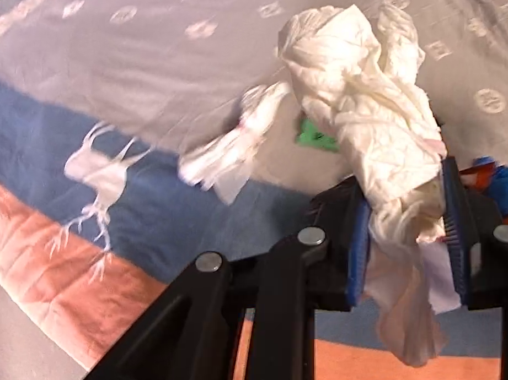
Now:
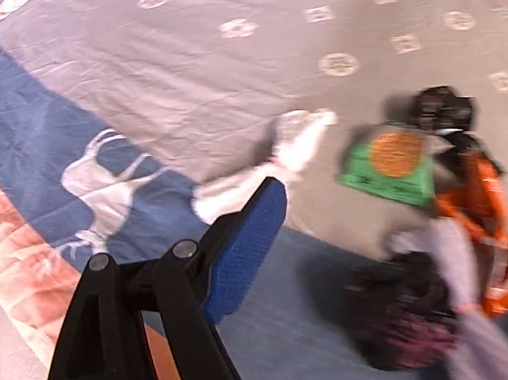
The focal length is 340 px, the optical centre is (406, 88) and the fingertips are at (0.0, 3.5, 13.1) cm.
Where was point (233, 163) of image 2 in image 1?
[208, 136]
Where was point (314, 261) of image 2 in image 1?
[281, 204]
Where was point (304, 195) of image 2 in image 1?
[269, 153]
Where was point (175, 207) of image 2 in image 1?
[163, 176]
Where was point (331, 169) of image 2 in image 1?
[290, 132]
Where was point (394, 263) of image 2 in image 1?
[340, 186]
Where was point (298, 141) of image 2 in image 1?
[259, 109]
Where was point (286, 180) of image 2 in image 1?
[251, 141]
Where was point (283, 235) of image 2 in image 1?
[254, 187]
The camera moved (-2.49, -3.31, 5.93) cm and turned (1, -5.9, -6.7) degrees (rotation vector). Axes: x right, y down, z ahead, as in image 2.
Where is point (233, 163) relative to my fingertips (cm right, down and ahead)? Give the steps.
Match in image 1: (208, 136)
Lens distortion: too large to triangulate
Depth by eye ~ 26.6 cm
Right of the camera ~ -15.3 cm
Down from the camera ~ 6.6 cm
Offset = (right, down, depth) - fingertips = (-15.3, 6.6, 26.6) - (0.0, 3.5, 13.1) = (-15.3, 3.1, 13.5) cm
If I closed now, would that point be between the fingertips? no
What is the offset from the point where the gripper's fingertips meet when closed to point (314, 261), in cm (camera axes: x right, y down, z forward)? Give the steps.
Match in image 1: (281, 204)
Lens distortion: too large to triangulate
Depth by eye ~ 22.3 cm
Right of the camera ~ -6.9 cm
Down from the camera ~ 12.9 cm
Offset = (right, down, depth) - fingertips = (-6.9, 12.9, 22.3) - (0.0, 3.5, 13.1) = (-6.9, 9.4, 9.2) cm
If I closed now, would that point be between the fingertips? no
